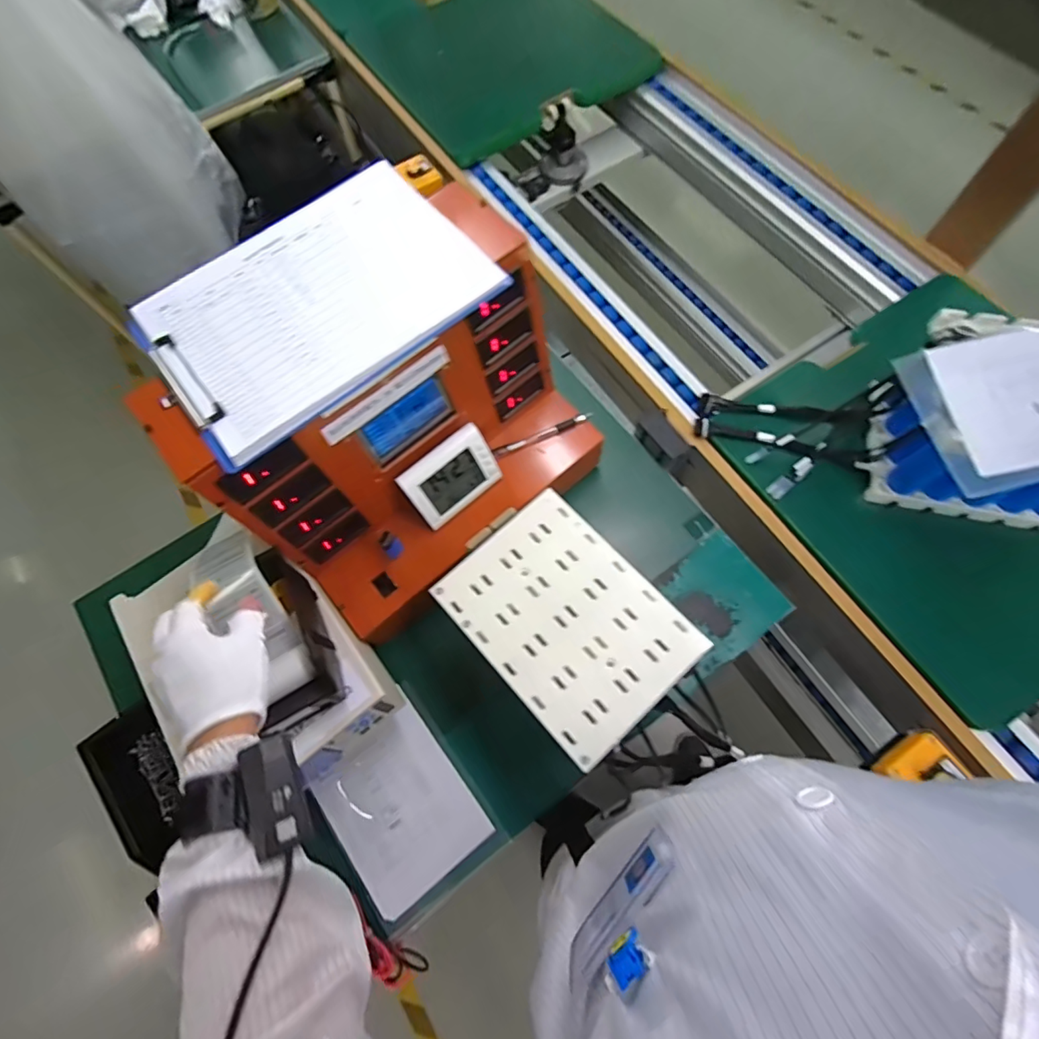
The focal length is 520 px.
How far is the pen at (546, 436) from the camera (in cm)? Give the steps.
Edge pixels: (494, 455), (590, 415)
Actual size across the view ≈ 13.8 cm
Size in pixels = √((590 − 494)² + (455 − 415)²) = 104 px
Distance from the camera = focal length × actual size ÷ size in pixels = 520 × 13.8 ÷ 104 = 69.0 cm
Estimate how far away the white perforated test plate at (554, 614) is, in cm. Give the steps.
Edge pixels: (481, 543), (650, 712)
Actual size across the view ≈ 24.5 cm
Size in pixels = √((650 − 481)² + (712 − 543)²) = 239 px
Distance from the camera = focal length × actual size ÷ size in pixels = 520 × 24.5 ÷ 239 = 53.3 cm
